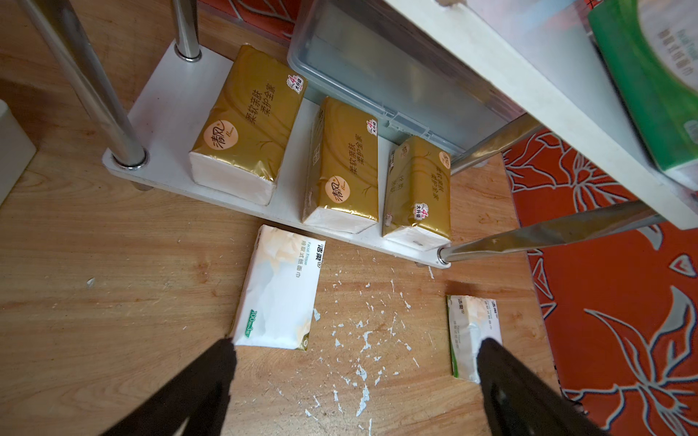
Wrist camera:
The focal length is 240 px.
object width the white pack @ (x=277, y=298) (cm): 8.8
